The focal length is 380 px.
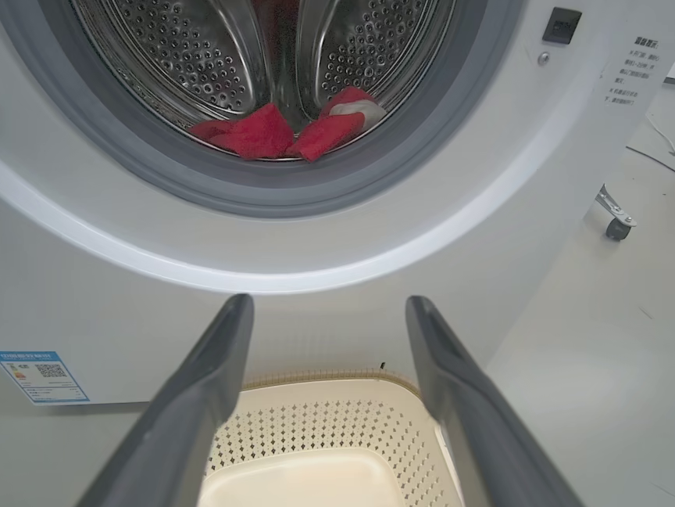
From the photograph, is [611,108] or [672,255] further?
[672,255]

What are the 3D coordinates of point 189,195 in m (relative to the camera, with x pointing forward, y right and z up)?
(0.301, -0.118, 0.046)

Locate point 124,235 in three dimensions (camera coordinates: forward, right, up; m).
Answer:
(0.317, -0.179, 0.014)

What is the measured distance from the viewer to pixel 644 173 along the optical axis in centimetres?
125.3

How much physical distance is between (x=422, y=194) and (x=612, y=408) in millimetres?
497

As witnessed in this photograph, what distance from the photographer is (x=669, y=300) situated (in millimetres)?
775

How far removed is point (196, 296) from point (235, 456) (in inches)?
7.54

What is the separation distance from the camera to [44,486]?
1.286 ft

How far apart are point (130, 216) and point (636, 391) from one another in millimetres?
738

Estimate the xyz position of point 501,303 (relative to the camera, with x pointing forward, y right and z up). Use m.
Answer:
(0.413, 0.177, -0.054)

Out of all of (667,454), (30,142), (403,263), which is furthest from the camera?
(667,454)

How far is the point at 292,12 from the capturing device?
481mm

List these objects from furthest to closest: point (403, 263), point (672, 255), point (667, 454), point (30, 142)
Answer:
1. point (672, 255)
2. point (667, 454)
3. point (403, 263)
4. point (30, 142)

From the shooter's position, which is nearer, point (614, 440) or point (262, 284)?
point (262, 284)

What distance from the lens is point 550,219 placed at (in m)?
0.340

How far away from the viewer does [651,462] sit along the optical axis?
50.3 centimetres

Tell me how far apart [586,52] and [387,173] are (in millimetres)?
159

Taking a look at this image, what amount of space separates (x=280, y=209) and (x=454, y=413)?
10.59 inches

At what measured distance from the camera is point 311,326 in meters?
0.397

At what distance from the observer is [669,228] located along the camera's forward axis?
3.276 ft

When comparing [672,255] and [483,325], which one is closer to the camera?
[483,325]

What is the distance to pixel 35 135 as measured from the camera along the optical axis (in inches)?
10.16

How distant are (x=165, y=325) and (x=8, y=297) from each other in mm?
133
